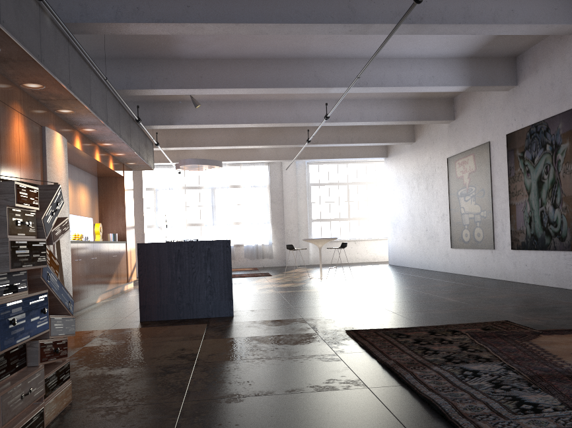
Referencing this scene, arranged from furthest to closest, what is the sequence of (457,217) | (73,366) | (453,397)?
(457,217)
(73,366)
(453,397)

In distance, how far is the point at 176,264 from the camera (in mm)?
7245

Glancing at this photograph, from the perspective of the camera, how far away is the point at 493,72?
1018cm

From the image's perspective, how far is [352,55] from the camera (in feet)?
32.2

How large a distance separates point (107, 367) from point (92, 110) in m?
4.37

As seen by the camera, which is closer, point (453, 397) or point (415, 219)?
point (453, 397)

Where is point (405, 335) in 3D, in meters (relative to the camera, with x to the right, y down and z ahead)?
(1.08, 1.10, 5.23)

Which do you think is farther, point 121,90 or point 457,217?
point 457,217

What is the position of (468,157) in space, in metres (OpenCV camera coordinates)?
(3.89, -1.21, 12.39)

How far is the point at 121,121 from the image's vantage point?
993cm

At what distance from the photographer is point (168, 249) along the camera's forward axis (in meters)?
7.24

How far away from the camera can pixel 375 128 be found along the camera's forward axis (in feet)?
52.2

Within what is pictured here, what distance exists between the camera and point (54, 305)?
3.53 m

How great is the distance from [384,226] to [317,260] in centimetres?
287

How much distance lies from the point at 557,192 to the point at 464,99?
4.18 m

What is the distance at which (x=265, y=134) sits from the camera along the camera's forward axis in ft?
51.2

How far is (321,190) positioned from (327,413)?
61.5ft

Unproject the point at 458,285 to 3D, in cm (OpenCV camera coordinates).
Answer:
(302, 126, 1013)

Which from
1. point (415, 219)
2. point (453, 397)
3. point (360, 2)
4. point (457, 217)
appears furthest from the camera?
point (415, 219)

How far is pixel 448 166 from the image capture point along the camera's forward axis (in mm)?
13532

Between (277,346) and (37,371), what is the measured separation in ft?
7.95

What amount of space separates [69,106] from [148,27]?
1482 millimetres

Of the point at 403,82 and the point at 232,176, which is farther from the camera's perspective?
the point at 232,176
